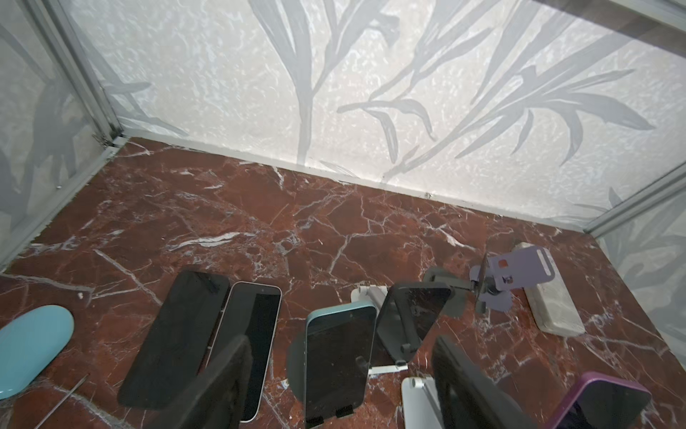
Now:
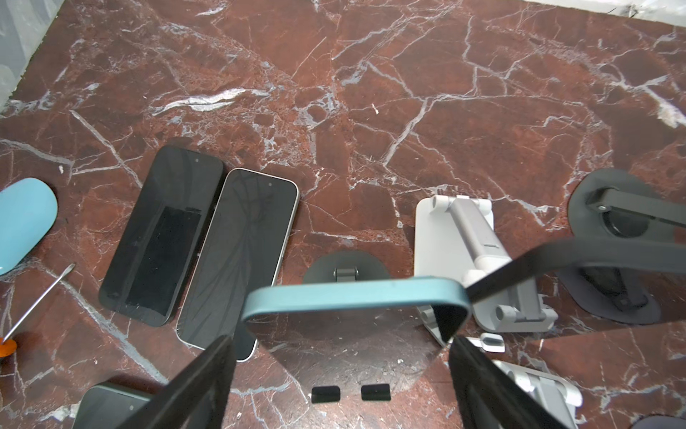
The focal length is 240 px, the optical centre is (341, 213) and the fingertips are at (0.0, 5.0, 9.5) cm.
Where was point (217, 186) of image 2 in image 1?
[224, 295]
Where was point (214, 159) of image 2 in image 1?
[222, 277]
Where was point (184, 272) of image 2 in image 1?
[199, 363]
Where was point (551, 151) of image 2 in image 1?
[409, 259]
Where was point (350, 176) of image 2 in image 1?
[311, 280]
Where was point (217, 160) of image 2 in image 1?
[224, 277]
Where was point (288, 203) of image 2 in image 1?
[276, 300]
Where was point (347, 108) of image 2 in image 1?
[305, 242]
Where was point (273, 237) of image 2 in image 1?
[266, 326]
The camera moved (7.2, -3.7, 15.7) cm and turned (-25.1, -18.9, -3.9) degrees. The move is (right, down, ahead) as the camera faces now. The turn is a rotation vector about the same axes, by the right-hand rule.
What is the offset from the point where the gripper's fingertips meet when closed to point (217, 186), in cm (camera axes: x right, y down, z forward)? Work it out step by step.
Match in image 1: (224, 295)
Lens distortion: small
Corrected for the turn = (224, 295) rotated by (25.1, 18.9, 3.9) degrees = (314, 179)
Parallax in x = 314 - 217 = 97 px
Pixels from centre = 314 - 341 = -27 px
Depth = (focal length × move right - pixels from centre × move ahead) / parallax = (240 × 7.2 - (-27) × 15.7) / 97 = (1728 - (-423.9)) / 97 = 2151.9 / 97 = 22.2 cm
Right of the camera ≈ -11.5 cm
Down from the camera ≈ -2.3 cm
From the fingertips = (right, down, depth) - fingertips = (-11.5, -2.3, 22.2) - (0.0, 5.0, 9.5) = (-11.5, -7.3, 12.7) cm
If I closed now, would that point be between the fingertips? no
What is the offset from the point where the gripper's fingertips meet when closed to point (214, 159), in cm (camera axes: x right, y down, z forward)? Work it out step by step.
Match in image 1: (222, 277)
Lens distortion: small
Corrected for the turn = (222, 277) rotated by (25.1, 18.9, 3.9) degrees = (311, 163)
Parallax in x = 311 - 214 = 97 px
Pixels from centre = 311 - 341 = -30 px
Depth = (focal length × move right - pixels from centre × move ahead) / parallax = (240 × 7.2 - (-30) × 15.7) / 97 = (1728 - (-471)) / 97 = 2199 / 97 = 22.7 cm
Right of the camera ≈ -12.0 cm
Down from the camera ≈ -4.7 cm
From the fingertips = (right, down, depth) - fingertips = (-12.0, -4.7, 22.7) - (0.0, 5.0, 9.5) = (-12.0, -9.7, 13.2) cm
If I closed now, would that point be between the fingertips? no
